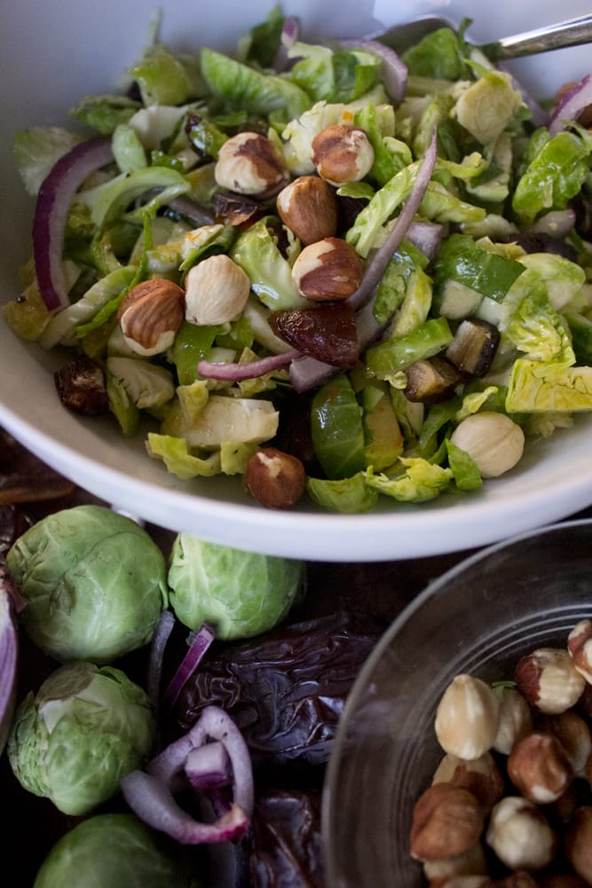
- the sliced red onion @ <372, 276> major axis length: 5.5 centimetres
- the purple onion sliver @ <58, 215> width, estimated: 0.7 centimetres
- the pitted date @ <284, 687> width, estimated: 2.8 centimetres
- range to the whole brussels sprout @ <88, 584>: 23.7 centimetres
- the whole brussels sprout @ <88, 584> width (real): 3.1 centimetres
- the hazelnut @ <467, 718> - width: 1.1 centimetres
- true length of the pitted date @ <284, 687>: 4.4 centimetres
